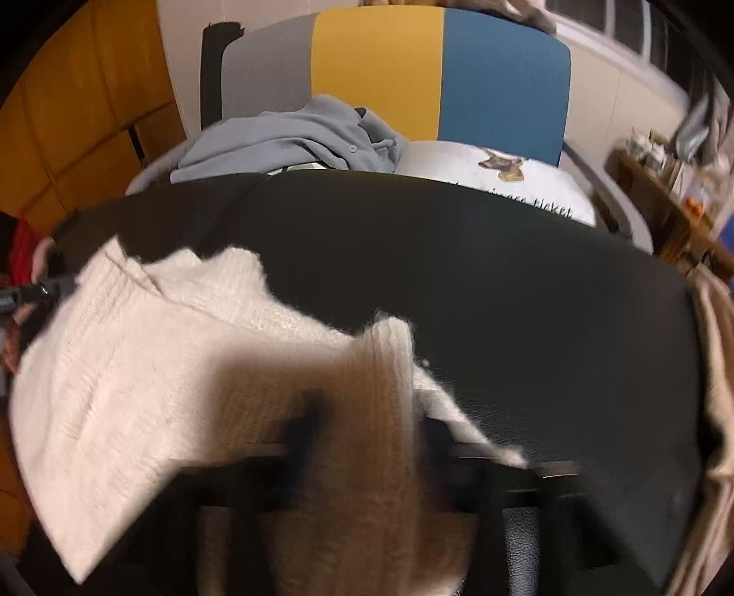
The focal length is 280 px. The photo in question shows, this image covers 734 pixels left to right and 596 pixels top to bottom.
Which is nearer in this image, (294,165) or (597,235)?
(597,235)

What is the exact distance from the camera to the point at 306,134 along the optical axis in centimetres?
54.4

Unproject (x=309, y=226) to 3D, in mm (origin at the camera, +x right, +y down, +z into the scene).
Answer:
(-56, -93, 264)

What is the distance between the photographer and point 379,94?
590 millimetres

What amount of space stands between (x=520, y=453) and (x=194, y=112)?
1666mm

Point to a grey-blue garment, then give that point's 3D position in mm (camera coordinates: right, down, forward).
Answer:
[293, 137], at (-171, -430, 542)

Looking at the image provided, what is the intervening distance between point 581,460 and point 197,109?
1683 mm

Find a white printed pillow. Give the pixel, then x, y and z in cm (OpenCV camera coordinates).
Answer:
(496, 179), at (25.5, -28.0, 46.4)

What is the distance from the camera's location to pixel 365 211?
274mm

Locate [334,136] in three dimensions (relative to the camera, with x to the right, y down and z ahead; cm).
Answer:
(-7.8, -43.9, 56.2)

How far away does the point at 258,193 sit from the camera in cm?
31.4

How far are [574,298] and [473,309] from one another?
0.352ft

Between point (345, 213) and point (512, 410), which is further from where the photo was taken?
point (345, 213)

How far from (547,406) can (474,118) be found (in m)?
0.756

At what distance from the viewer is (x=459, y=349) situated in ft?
0.603

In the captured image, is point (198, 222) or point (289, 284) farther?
point (198, 222)

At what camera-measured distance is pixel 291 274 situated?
0.228 metres

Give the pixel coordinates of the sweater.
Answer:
[137,348]

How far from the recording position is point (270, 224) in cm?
27.0

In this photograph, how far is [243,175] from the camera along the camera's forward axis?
0.357 m
